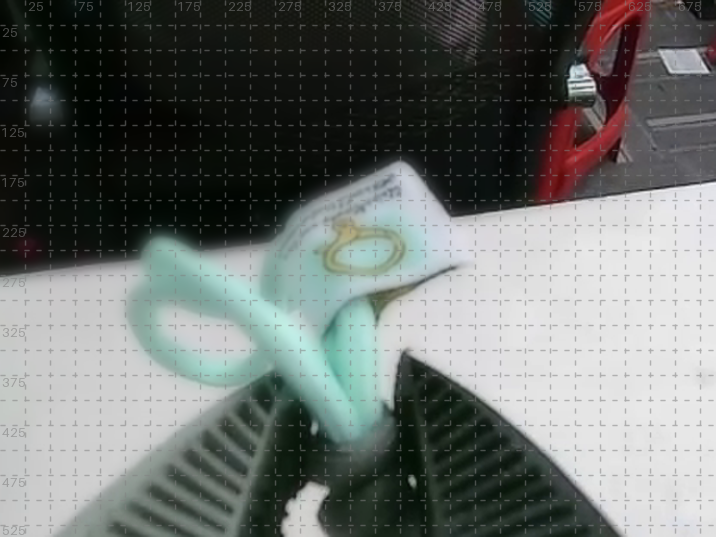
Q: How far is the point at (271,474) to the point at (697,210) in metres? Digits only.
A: 0.397
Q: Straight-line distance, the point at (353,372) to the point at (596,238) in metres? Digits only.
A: 0.332
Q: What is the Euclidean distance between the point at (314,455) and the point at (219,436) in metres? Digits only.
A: 0.024
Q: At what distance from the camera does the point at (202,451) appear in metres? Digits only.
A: 0.104
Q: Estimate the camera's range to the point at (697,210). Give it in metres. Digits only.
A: 0.445
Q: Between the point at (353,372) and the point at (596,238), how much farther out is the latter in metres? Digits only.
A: 0.303
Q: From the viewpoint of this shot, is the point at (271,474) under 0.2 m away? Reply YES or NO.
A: YES
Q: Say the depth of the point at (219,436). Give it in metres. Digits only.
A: 0.107
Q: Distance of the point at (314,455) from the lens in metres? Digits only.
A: 0.126
